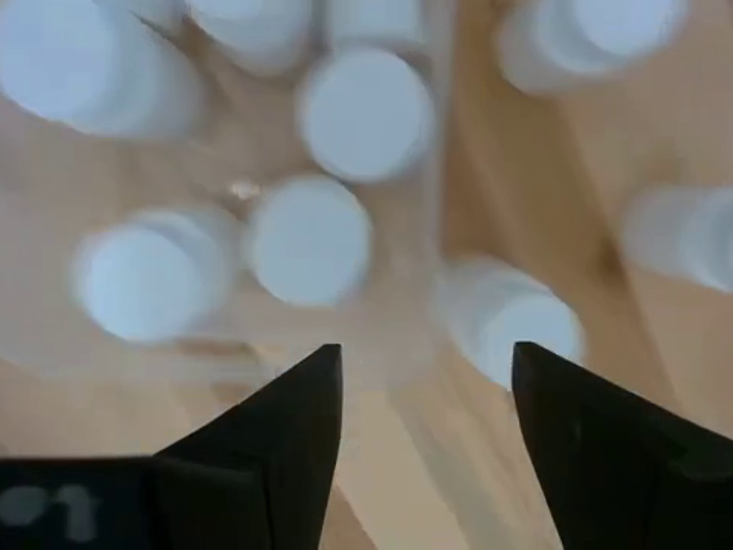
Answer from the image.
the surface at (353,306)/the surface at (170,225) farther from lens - The surface at (353,306)
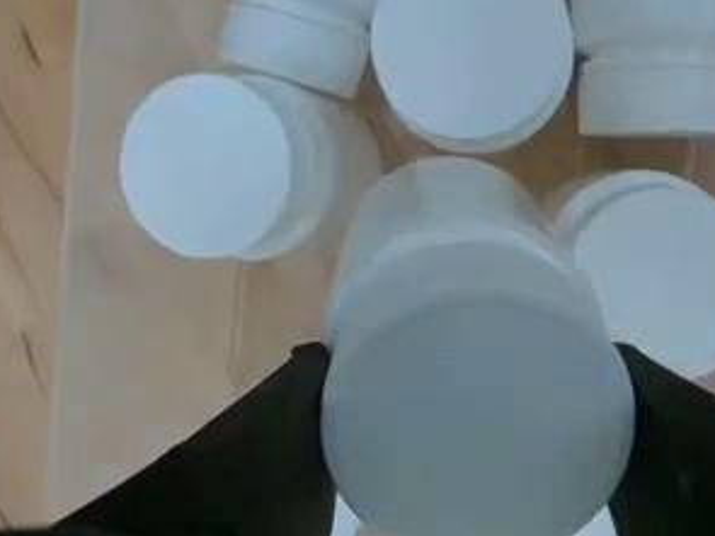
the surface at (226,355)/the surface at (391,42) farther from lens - The surface at (226,355)
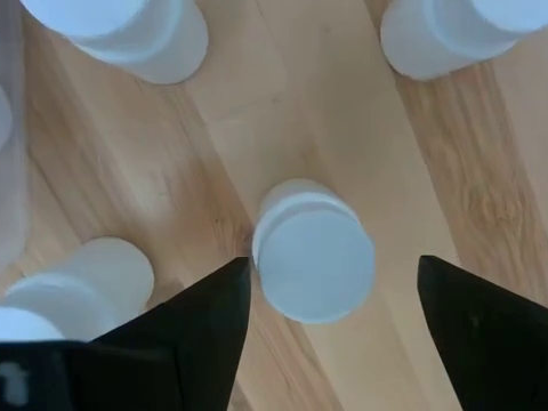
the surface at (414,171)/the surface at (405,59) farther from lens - The surface at (414,171)
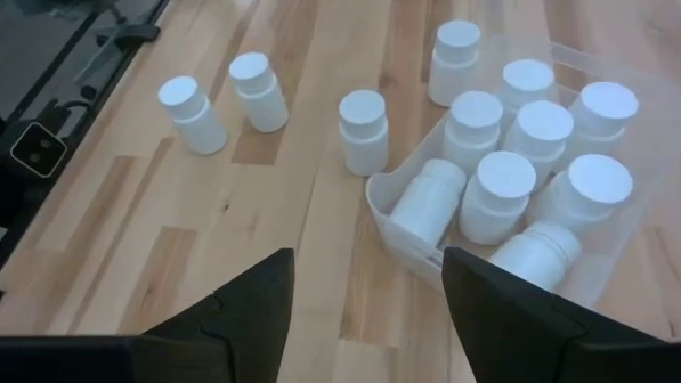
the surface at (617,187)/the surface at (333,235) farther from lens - The surface at (333,235)
